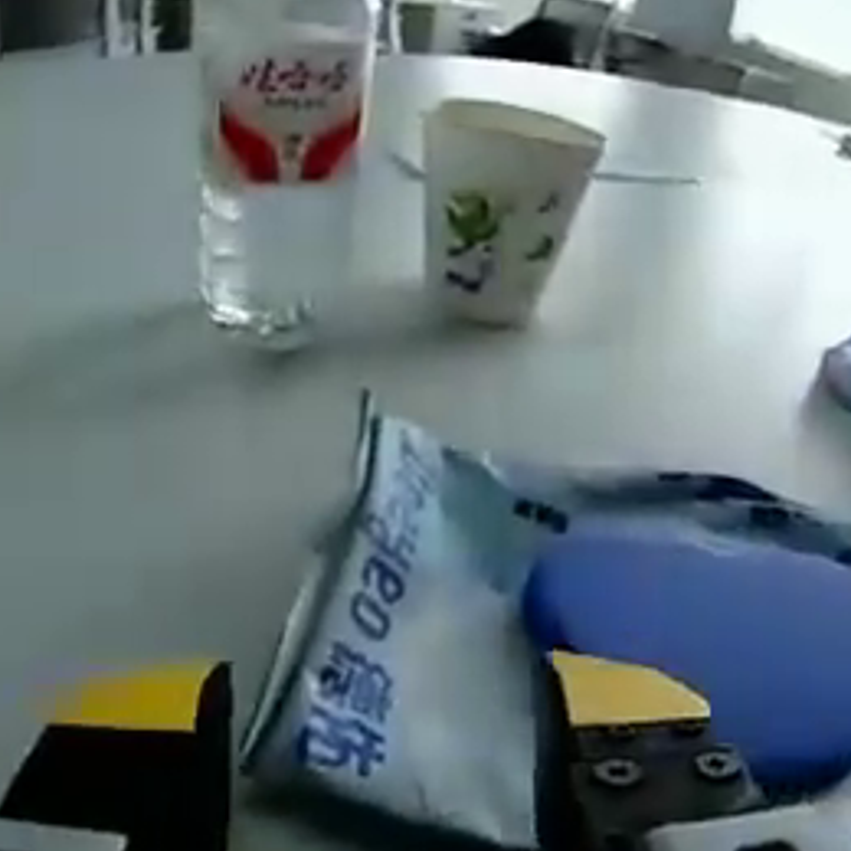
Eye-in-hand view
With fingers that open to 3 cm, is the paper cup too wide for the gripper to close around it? Yep
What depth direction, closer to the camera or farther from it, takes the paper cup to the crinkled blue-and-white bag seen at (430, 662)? Closer
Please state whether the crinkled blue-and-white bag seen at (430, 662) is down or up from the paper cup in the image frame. Down
